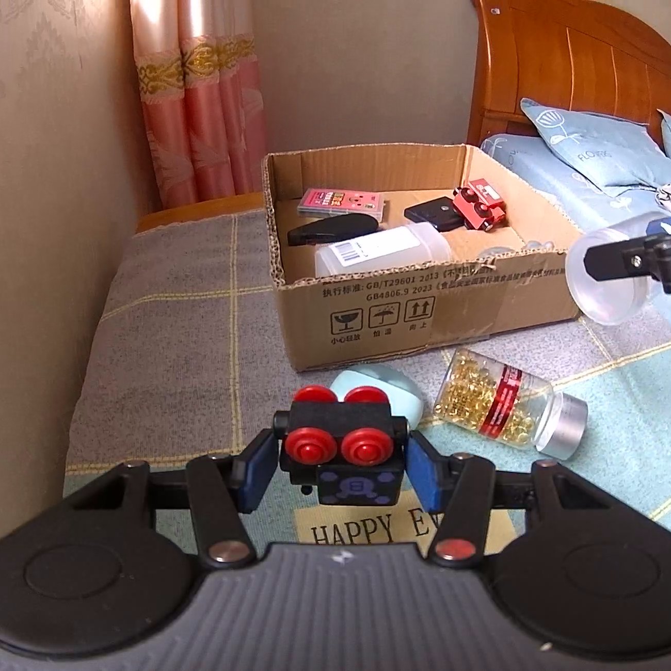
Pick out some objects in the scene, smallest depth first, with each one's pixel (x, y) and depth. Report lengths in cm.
- beige paper card: [405, 521], 19.6 cm
- glass jar with gold beads: [513, 406], 19.9 cm
- light blue plastic case: [405, 397], 22.7 cm
- clear plastic bottle: [416, 243], 23.8 cm
- cardboard box: [512, 277], 24.0 cm
- red toy car: [482, 207], 34.1 cm
- small black box: [440, 212], 37.7 cm
- pink cassette tape: [315, 202], 38.5 cm

